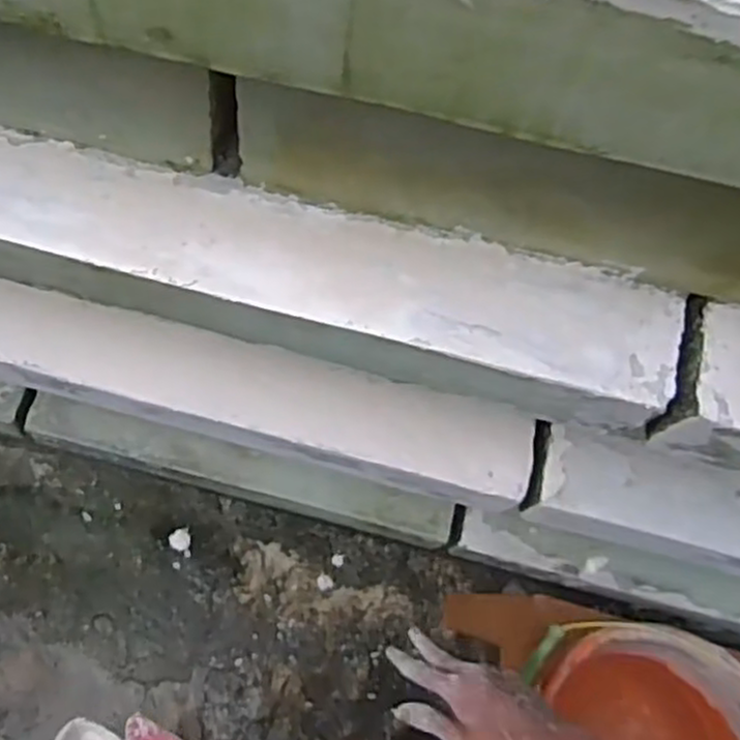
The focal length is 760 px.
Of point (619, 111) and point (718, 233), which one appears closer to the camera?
point (619, 111)

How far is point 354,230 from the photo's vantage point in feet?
1.77

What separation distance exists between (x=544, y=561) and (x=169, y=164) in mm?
745

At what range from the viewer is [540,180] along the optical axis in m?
0.49

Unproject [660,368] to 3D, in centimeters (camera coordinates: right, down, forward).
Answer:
(18.2, 0.1, 53.0)

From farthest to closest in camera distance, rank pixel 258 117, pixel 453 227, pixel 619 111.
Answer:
1. pixel 453 227
2. pixel 258 117
3. pixel 619 111

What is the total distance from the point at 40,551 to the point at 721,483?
3.831ft

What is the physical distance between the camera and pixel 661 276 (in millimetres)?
538

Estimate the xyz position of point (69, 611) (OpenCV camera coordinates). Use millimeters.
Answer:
(-576, 462, 1365)

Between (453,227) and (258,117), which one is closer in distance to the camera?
(258,117)

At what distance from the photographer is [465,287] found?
0.53 meters

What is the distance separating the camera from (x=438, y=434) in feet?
2.59

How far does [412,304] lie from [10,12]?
297 millimetres

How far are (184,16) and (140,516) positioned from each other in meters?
1.28

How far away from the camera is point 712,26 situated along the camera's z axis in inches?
10.40

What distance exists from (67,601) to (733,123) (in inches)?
54.57

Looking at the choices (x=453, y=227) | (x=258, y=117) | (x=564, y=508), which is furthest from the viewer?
(x=564, y=508)

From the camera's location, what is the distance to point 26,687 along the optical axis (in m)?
1.30

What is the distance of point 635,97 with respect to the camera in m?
0.30

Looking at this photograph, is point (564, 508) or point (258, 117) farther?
point (564, 508)

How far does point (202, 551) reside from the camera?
144.1 cm

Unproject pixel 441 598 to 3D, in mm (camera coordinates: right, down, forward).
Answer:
(129, 444, 1489)

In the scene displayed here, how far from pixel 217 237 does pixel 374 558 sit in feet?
3.56
